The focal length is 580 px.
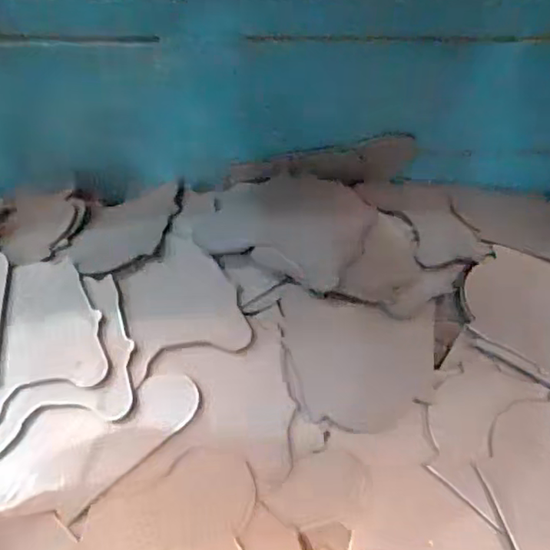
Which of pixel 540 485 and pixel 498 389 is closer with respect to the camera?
pixel 540 485

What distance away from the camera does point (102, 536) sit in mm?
382

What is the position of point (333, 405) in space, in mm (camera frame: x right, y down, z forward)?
(44, 97, 416)

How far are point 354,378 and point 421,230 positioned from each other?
16.2 centimetres

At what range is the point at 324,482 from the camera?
0.392 metres

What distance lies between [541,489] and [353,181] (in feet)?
1.038

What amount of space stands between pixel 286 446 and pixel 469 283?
206 mm

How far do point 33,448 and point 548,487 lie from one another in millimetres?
365

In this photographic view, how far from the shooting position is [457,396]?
426 mm

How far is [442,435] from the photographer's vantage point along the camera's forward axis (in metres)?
0.407

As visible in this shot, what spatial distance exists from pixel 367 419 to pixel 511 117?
1.011 feet

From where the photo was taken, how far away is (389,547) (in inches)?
14.68

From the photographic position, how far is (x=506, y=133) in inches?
20.85

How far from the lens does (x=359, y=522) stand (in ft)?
1.243

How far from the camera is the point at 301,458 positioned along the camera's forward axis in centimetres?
40.1

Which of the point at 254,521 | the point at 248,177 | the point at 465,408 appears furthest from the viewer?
the point at 248,177

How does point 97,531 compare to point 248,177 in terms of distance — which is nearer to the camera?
point 97,531

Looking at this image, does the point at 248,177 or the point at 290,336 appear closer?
the point at 290,336

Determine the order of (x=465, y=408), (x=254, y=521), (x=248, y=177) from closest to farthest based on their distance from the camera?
(x=254, y=521) → (x=465, y=408) → (x=248, y=177)

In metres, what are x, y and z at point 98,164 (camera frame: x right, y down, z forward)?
(-0.168, -0.104, 0.587)

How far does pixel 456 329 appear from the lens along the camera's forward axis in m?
0.458

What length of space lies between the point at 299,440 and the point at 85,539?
157mm

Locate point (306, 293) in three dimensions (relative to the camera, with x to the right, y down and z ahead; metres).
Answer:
(0.026, 0.016, 0.468)
